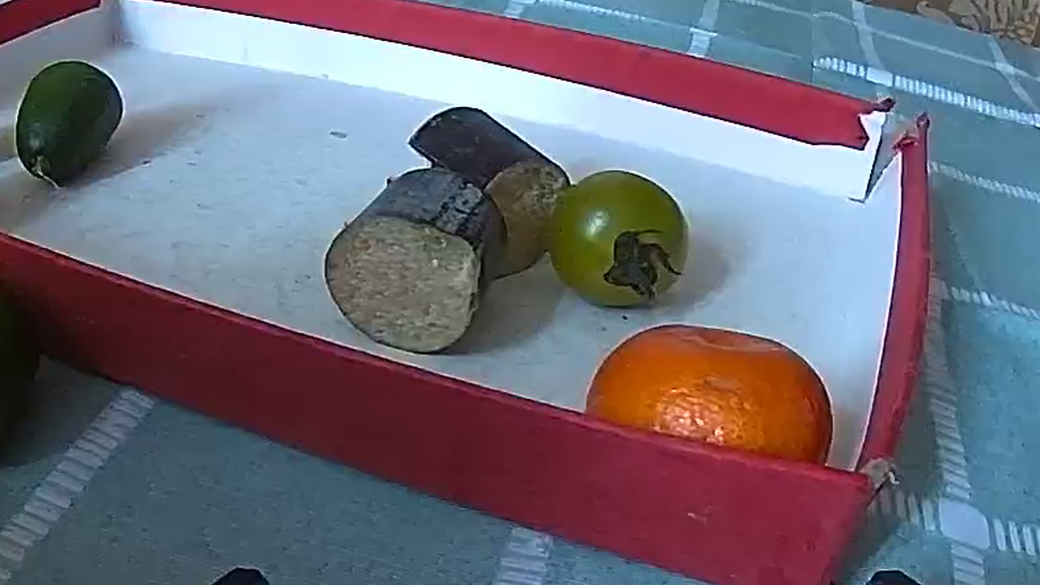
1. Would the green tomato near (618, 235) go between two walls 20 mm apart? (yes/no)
no
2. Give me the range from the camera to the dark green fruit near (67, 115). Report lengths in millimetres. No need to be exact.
255 mm
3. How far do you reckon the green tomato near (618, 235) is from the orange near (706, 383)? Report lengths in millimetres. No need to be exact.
68 mm
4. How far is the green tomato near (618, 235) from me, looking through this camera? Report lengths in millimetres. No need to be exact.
231 mm
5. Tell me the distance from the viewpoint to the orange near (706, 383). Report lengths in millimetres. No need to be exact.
173 mm
